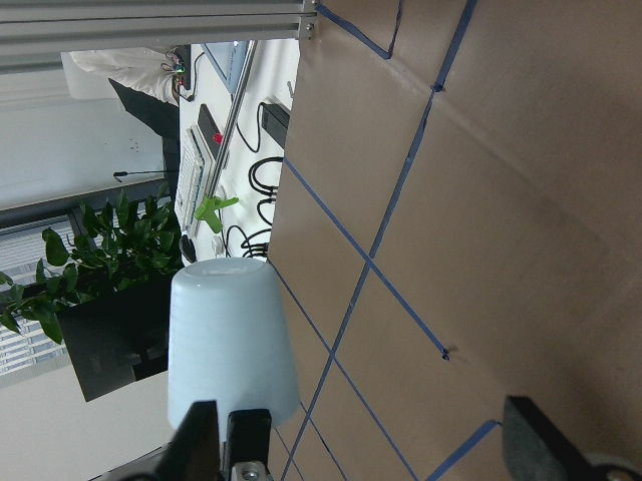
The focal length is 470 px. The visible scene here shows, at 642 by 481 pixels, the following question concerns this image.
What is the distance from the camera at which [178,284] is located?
26.3cm

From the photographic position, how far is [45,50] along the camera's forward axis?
0.432 meters

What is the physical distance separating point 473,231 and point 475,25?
7.35 inches

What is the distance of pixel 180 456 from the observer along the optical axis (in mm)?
113

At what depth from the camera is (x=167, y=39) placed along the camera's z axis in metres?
0.487

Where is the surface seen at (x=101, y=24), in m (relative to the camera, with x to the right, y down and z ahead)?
(-0.211, -0.206, 0.444)

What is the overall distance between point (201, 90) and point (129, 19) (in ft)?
2.453

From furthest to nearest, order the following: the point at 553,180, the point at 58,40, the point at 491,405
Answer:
the point at 491,405 > the point at 58,40 > the point at 553,180

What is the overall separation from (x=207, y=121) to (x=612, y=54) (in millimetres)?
1005

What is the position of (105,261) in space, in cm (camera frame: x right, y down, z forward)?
(-133.9, 12.7, 287.6)

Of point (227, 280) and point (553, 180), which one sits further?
point (553, 180)

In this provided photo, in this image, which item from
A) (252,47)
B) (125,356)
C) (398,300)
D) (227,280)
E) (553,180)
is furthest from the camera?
(125,356)

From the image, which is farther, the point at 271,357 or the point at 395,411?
the point at 395,411

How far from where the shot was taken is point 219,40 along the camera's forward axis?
0.518 meters

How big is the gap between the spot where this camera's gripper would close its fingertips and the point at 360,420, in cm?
65.5

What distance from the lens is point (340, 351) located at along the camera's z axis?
2.495 ft

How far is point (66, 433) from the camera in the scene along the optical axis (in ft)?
7.511

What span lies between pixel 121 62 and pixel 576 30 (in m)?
1.539

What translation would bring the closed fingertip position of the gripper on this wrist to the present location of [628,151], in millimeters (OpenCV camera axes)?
(201, -120, 164)

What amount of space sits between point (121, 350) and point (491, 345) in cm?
95.2

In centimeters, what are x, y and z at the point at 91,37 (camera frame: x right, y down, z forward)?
(-22.2, -19.5, 44.6)

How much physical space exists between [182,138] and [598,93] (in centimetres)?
122.9

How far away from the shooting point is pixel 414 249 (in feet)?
1.770

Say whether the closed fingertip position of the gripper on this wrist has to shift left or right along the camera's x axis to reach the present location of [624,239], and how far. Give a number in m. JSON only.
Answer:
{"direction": "right", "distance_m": 0.210}

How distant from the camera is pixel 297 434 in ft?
3.426

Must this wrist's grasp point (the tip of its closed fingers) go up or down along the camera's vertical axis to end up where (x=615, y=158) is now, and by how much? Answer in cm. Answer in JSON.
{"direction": "up", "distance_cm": 11.6}

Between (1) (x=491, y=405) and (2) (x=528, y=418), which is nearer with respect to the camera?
(2) (x=528, y=418)
